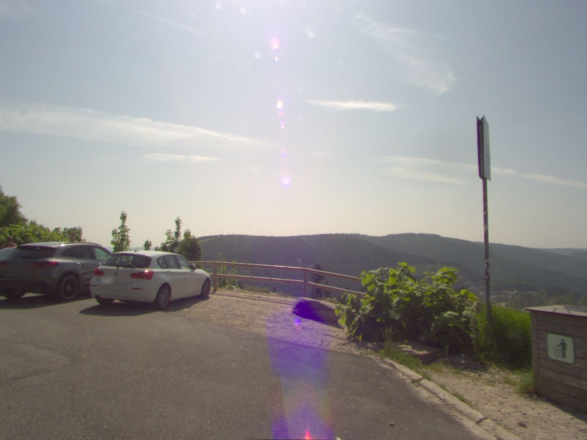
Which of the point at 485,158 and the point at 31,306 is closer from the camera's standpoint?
the point at 485,158

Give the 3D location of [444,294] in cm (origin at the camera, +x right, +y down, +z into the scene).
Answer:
(244, 116, 586)

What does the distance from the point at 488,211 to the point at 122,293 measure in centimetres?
773

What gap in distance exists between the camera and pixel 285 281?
12.6 meters

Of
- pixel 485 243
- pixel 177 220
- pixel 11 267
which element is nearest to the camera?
pixel 485 243

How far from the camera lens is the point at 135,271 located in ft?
27.9

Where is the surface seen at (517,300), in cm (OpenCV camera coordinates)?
(362, 125, 587)

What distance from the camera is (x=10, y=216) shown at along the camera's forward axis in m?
26.0

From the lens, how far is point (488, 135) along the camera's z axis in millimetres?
5655

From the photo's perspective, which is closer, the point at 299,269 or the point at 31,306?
the point at 31,306

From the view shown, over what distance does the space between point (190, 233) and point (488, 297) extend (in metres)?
18.9

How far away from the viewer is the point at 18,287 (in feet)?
29.5

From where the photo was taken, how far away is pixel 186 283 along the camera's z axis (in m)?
10.3

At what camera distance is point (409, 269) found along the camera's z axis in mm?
7075

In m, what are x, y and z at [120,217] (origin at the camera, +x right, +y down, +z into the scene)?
(-11.04, -0.12, 22.72)

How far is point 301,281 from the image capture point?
40.7 ft

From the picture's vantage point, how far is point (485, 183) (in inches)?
219

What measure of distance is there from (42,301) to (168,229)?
1068 cm

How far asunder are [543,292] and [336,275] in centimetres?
696

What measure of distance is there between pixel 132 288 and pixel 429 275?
6588 millimetres

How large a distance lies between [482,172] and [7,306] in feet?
34.4

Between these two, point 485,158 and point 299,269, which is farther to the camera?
point 299,269

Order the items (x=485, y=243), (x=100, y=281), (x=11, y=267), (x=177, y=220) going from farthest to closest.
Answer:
(x=177, y=220) → (x=11, y=267) → (x=100, y=281) → (x=485, y=243)
